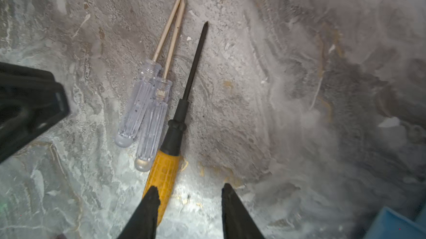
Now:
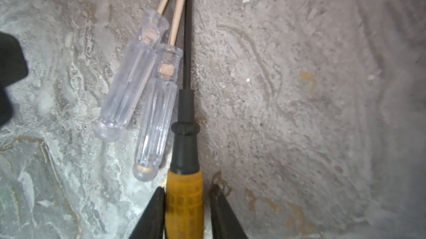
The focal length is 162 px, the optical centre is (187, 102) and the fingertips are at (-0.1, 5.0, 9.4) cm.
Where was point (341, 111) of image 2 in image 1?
[248, 103]
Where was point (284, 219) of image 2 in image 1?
[222, 178]
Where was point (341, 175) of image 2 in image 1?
[253, 144]
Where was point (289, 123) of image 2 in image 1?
[220, 114]
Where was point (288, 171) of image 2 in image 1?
[222, 145]
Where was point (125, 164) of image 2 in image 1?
[115, 154]
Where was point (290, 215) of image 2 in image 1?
[225, 174]
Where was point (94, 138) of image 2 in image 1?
[91, 137]
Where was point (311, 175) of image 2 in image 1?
[235, 146]
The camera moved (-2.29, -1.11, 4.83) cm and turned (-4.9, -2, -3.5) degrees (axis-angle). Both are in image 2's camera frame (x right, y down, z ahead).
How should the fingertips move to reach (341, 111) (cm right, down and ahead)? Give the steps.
Match in image 1: (248, 103)
Lens distortion: small
With the camera's turn undone = (248, 103) rotated by (4.9, 2, 3.5) degrees = (255, 93)
Shift in x = 255 - 341 = -86 px
Pixels from centre = 255 - 187 = 68 px
Depth = (focal length * move right - pixels from centre * move ahead) / shift = (162 * (-2.29) - 68 * 4.83) / (-86) = (-370.98 - 328.44) / (-86) = -699.42 / (-86) = 8.1 cm
Right of the camera = (x - centre x) * depth / focal length = (341 - 187) * 8.1 / 162 = 7.7 cm
Down from the camera = (y - centre y) * depth / focal length = (111 - 102) * 8.1 / 162 = 0.4 cm
From the fingertips = (right, down, depth) - fingertips = (7.7, 0.4, 8.1) - (-0.1, 5.0, 9.4) = (7.8, -4.6, -1.3) cm
Between the fingers? no
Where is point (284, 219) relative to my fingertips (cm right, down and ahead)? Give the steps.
Match in image 1: (222, 178)
Lens distortion: small
With the camera's turn undone = (222, 178) rotated by (4.9, 2, 3.5) degrees = (222, 164)
Shift in x = 222 - 284 = -62 px
Pixels from centre = 222 - 187 = 35 px
Depth = (focal length * move right - pixels from centre * move ahead) / shift = (162 * (-2.29) - 35 * 4.83) / (-62) = (-370.98 - 169.05) / (-62) = -540.03 / (-62) = 8.7 cm
Right of the camera ~ 5.3 cm
Down from the camera ~ 5.9 cm
From the fingertips = (right, down, depth) - fingertips = (5.3, 5.9, 8.7) - (-0.1, 5.0, 9.4) = (5.4, 0.9, -0.7) cm
Between the fingers? no
